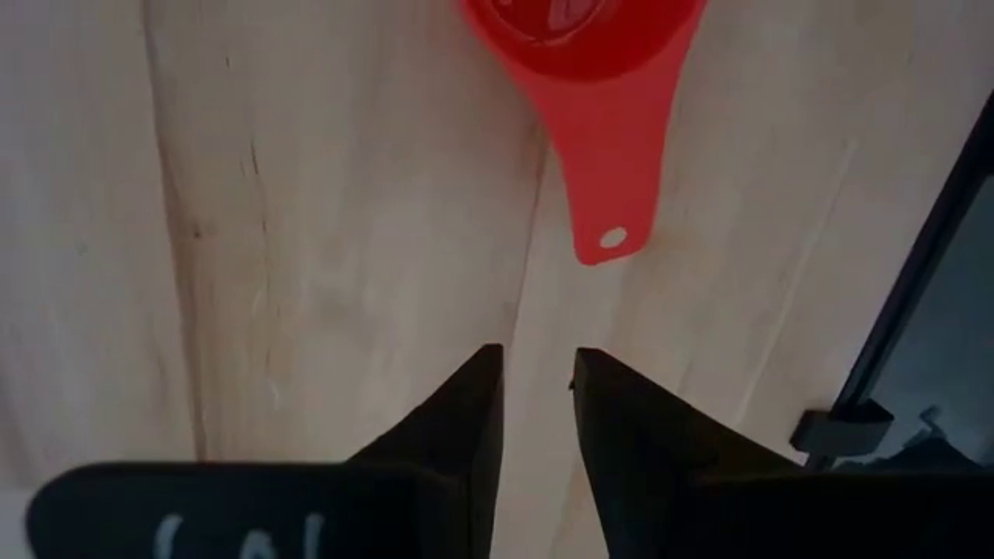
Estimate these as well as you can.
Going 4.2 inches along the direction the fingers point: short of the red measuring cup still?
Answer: No.
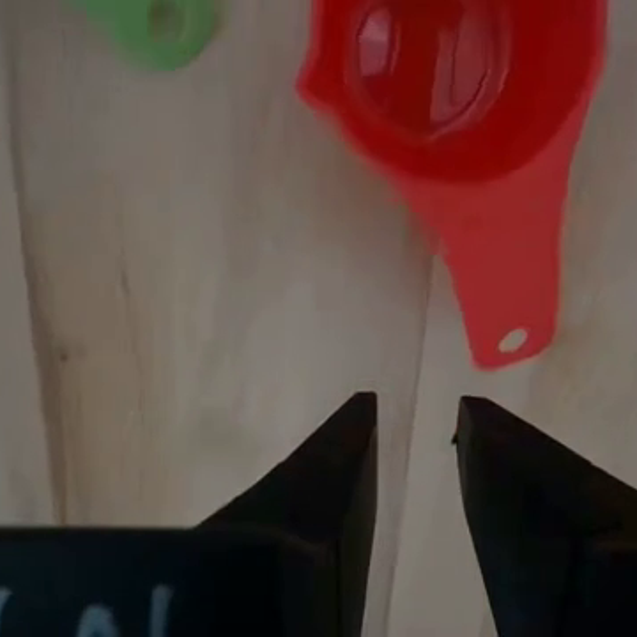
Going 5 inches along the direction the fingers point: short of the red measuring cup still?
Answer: No.
